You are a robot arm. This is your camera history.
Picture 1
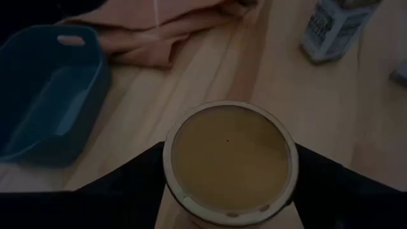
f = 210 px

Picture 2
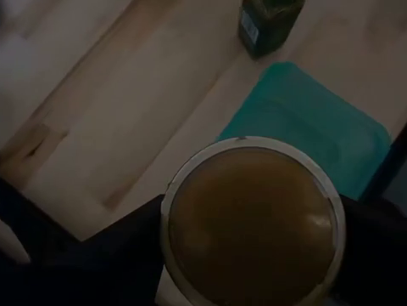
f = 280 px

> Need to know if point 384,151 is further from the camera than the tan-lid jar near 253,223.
yes
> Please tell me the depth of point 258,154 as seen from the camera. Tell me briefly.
The distance from the camera to point 258,154 is 9.2 centimeters.
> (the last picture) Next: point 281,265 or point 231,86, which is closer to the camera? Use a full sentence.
Of point 281,265 and point 231,86, the one in front from the camera's view is point 281,265.
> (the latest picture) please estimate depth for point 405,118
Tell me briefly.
Point 405,118 appears at a camera distance of 29.9 centimeters.
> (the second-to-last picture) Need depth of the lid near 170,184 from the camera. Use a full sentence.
The lid near 170,184 appears at a camera distance of 8.2 centimeters.
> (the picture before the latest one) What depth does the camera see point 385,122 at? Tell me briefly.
Looking through the camera, point 385,122 is about 21.2 centimeters away.
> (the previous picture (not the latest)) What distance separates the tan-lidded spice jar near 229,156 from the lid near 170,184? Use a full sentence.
The real-world distance between the tan-lidded spice jar near 229,156 and the lid near 170,184 is approximately 2.8 centimeters.
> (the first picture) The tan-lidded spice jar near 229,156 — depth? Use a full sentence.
The tan-lidded spice jar near 229,156 sits 9.2 centimeters from the camera.
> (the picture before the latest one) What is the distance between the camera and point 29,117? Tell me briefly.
Point 29,117 is at a depth of 24.0 centimeters.
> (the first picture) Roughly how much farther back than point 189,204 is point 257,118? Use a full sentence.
Point 257,118 is farther from the camera than point 189,204 by 2.4 centimeters.
